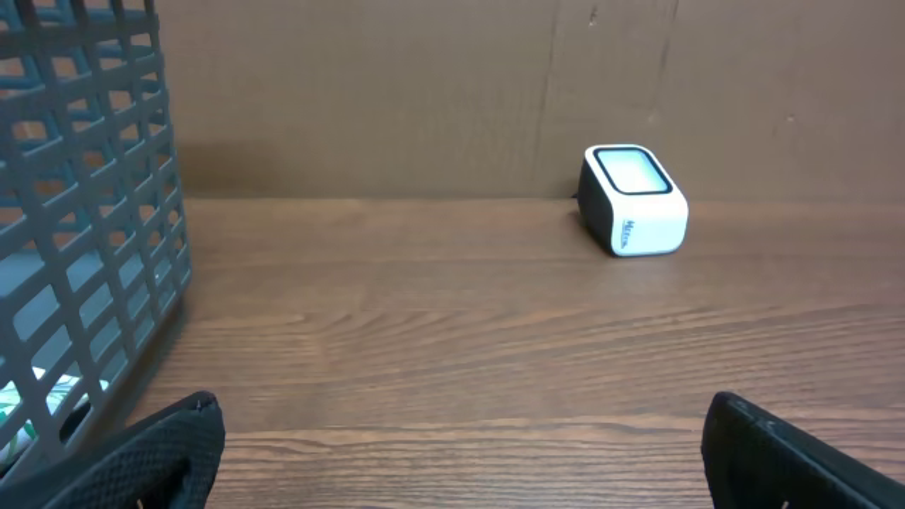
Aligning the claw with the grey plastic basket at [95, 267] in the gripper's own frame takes 19.9 cm left and 4.5 cm down.
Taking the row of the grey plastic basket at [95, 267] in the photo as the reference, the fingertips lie below it.
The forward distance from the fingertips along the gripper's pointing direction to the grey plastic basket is 15.3 cm.
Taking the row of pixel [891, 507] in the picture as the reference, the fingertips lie above it.
